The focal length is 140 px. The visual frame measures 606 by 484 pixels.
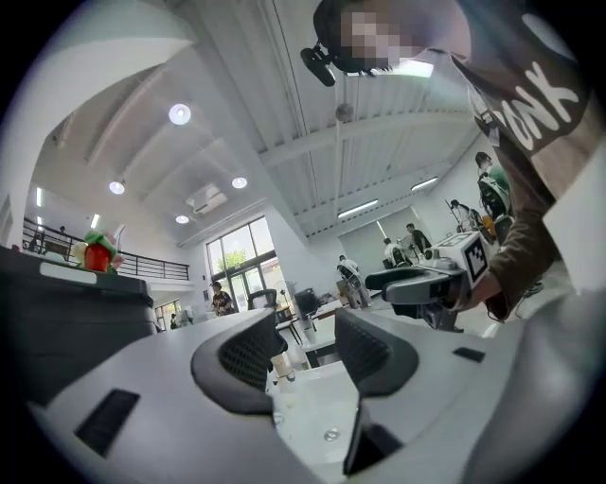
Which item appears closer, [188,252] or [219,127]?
[219,127]

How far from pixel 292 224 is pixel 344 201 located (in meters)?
1.55

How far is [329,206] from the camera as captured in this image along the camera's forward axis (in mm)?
3570

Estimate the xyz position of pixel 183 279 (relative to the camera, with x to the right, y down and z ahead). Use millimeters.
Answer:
(-5627, 1751, 5259)

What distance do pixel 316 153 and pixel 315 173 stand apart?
44.3 centimetres

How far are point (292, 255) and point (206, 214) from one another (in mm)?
4405

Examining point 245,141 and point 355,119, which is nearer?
point 245,141

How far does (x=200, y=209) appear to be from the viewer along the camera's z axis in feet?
14.82

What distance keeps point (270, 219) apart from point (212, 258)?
3338 mm

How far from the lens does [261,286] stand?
201.70 inches

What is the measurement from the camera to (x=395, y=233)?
5059 millimetres

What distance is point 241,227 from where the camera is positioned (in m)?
5.84

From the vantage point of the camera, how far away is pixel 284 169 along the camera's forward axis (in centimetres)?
211.5

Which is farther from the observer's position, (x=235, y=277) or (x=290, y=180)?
(x=235, y=277)

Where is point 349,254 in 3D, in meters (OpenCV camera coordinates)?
(1.610, 0.489, 5.056)

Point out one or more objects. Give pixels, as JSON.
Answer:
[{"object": "cup", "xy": [281, 365]}]

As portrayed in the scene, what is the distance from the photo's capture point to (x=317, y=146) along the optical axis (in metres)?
1.67

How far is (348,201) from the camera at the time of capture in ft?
12.40
